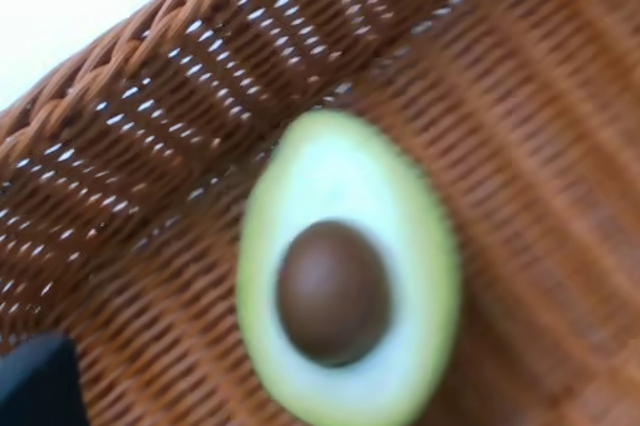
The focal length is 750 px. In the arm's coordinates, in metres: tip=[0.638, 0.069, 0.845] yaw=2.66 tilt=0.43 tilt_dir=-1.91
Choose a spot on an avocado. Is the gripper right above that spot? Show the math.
Avocado: pixel (347, 289)
Spot straight below the gripper: (385, 295)
Gap right in the image ≈ -0.009 m
Gap up in the image ≈ 0.002 m
Image right, in the arm's axes = (cos(yaw), sin(yaw)) = (cos(2.66), sin(2.66)) = (-0.886, 0.463)
Image up, in the arm's axes = (-sin(yaw), cos(yaw)) = (-0.463, -0.886)
Move = gap right × image right + gap up × image up = -0.009 × (-0.886, 0.463) + 0.002 × (-0.463, -0.886) = (0.007, -0.006) m
Goal = tip + move = (0.638, 0.069) + (0.007, -0.006) = (0.645, 0.063) m
Length of the move = √(0.007² + (-0.006)²) = 0.009 m
Lined up (within 0.02 m)? 0.009 < 0.02, so yes
